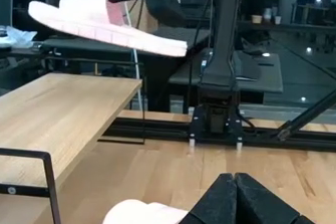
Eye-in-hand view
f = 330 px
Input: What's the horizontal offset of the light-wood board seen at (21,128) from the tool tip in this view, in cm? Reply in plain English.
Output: The side-to-side move that centers the gripper on the light-wood board seen at (21,128) is 24.6 cm to the left.
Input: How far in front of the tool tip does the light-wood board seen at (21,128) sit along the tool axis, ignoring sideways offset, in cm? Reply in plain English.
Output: The light-wood board seen at (21,128) lies ahead of the gripper tips, along the gripper axis, by 29.4 cm.
